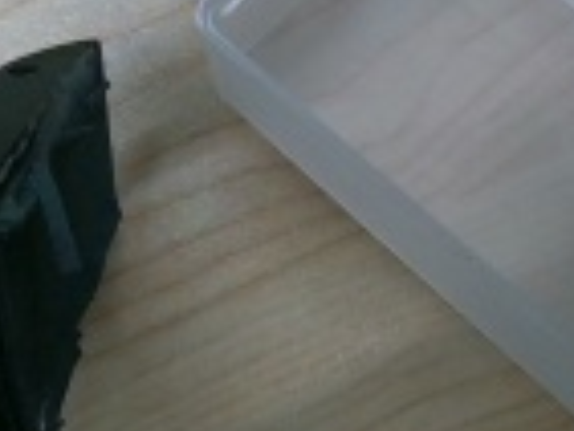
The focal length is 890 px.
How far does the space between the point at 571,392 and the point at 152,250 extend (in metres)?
0.053

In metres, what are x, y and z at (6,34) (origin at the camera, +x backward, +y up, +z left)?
(-0.114, 0.024, 0.036)

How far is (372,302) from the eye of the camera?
108mm

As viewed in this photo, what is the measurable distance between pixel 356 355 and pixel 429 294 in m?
0.011

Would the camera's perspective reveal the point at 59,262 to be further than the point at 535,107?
No

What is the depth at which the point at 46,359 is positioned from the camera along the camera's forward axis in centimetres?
7.9

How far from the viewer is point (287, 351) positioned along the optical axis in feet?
0.348

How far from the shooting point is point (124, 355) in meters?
0.106

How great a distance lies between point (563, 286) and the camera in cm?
10.8

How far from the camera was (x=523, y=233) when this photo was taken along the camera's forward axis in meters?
0.110

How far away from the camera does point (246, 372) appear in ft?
0.346

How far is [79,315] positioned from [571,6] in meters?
0.076

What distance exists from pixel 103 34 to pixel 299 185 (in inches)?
1.27

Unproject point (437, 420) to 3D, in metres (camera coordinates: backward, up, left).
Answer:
(-0.105, -0.024, -0.018)

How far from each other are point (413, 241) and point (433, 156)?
0.45 inches

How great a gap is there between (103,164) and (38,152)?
0.015m

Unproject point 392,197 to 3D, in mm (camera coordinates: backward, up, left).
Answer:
(-110, 2, -13)

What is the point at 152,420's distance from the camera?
0.342ft

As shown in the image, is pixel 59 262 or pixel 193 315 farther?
pixel 193 315

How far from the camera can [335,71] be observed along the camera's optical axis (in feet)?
0.372

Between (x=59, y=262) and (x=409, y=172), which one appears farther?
(x=409, y=172)
